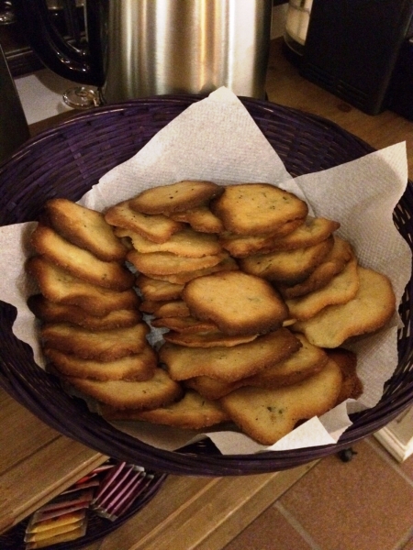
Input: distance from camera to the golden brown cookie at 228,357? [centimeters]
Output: 50.0 cm.
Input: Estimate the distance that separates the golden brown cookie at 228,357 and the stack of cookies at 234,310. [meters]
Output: 0.034 m.
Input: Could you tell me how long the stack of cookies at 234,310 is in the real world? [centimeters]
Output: 23.8 cm.
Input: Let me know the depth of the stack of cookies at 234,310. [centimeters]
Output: 51.8 cm.
